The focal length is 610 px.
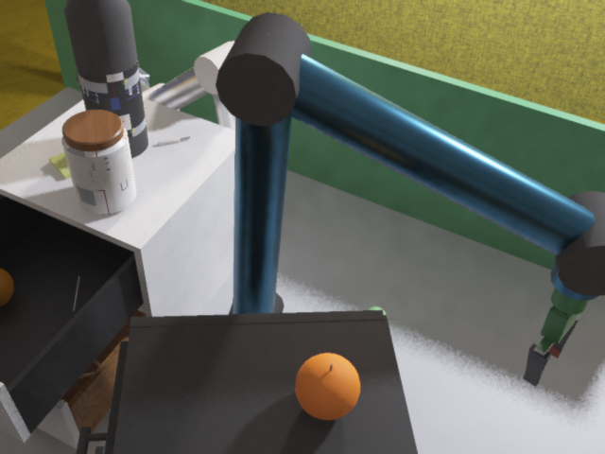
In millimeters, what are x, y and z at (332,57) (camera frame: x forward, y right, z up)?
(1200, 59, 336)

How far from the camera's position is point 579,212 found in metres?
0.70

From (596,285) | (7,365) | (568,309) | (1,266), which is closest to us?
(596,285)

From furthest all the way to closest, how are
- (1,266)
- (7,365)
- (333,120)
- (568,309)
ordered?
(1,266)
(7,365)
(568,309)
(333,120)

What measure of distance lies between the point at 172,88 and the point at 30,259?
0.39 meters

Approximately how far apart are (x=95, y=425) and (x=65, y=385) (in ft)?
0.50

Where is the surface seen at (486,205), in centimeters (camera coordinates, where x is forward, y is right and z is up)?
(68.7, 20.8, 2.4)

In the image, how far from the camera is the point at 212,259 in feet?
3.58

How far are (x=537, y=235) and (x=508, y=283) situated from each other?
57.1 centimetres

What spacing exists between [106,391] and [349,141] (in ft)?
1.86

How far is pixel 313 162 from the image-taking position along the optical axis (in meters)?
1.40

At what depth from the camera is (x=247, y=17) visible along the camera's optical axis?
1247 mm

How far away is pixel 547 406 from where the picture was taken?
1.05 m

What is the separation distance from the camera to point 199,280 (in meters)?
1.07

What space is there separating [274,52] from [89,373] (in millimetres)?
662

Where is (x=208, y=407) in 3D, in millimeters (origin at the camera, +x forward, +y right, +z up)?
(618, -96, -184)

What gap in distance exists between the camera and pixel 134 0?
4.401ft

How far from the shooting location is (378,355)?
26.66 inches

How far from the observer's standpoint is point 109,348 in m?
1.05

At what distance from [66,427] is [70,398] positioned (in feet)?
0.36

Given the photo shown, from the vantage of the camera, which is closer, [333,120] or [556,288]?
[333,120]

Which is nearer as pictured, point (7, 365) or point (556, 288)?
point (556, 288)

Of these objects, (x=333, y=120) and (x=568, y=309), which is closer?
(x=333, y=120)
